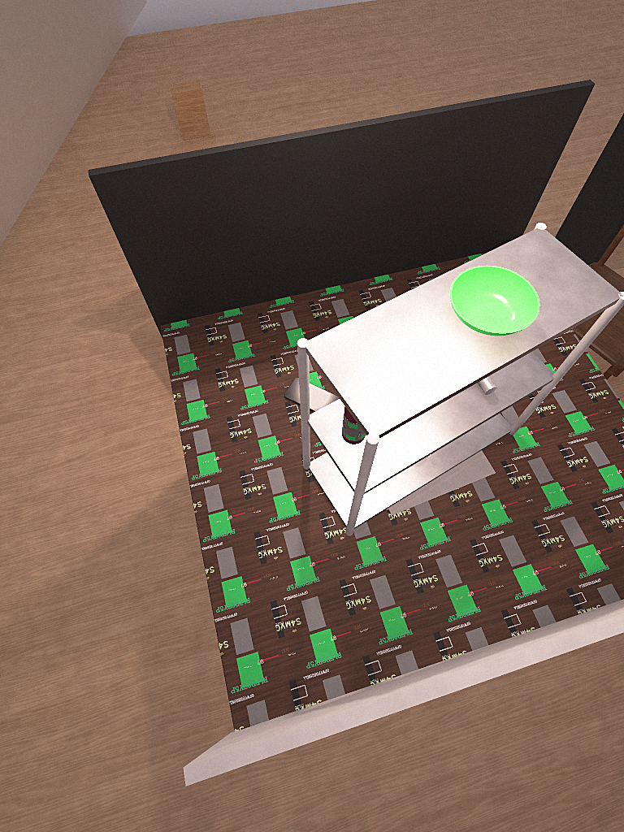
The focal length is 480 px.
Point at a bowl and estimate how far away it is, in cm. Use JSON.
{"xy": [494, 301], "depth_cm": 79.4}
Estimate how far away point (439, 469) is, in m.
1.193
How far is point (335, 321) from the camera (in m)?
1.431
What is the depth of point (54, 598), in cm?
196.3
